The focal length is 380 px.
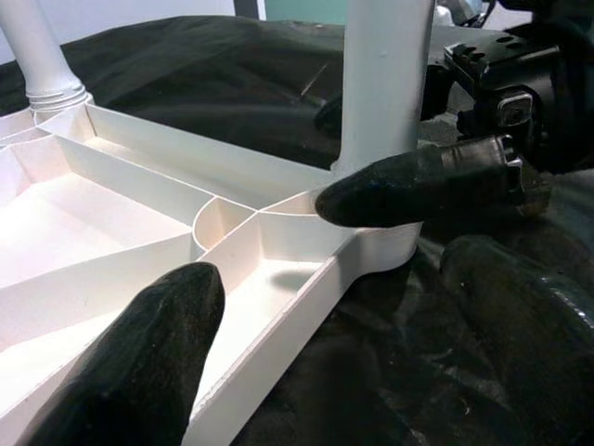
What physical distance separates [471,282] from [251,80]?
364mm

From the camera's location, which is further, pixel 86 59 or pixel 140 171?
pixel 86 59

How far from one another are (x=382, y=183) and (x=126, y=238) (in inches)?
6.22

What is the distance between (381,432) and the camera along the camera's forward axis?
0.14 metres

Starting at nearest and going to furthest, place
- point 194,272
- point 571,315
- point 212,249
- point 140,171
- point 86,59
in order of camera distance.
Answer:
point 571,315 → point 194,272 → point 212,249 → point 140,171 → point 86,59

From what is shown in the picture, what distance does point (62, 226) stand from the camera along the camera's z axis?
0.23 metres

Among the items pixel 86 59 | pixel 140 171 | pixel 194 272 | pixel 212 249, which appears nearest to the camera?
pixel 194 272

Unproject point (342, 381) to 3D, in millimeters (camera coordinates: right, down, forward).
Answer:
(17, 64, 151)

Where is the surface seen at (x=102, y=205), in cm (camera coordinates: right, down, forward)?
(-13.2, -1.1, 24.8)

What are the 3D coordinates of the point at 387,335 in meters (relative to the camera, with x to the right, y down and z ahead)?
(0.039, 0.051, 0.168)

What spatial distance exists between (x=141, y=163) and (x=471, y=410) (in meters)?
0.27

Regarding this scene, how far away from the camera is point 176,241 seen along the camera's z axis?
182mm

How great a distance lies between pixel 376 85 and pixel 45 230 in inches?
8.50

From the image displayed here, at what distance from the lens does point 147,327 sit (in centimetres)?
6.5

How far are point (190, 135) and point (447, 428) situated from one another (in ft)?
0.73

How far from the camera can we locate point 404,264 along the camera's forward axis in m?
0.20

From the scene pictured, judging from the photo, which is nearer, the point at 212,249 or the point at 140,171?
the point at 212,249

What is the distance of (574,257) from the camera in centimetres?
19.3

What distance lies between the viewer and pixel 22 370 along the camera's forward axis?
15.2 cm

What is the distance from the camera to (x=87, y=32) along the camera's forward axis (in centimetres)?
51.8

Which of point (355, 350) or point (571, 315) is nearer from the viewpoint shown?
point (571, 315)

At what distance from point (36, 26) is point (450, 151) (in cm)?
33.5

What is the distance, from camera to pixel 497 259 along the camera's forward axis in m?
0.08
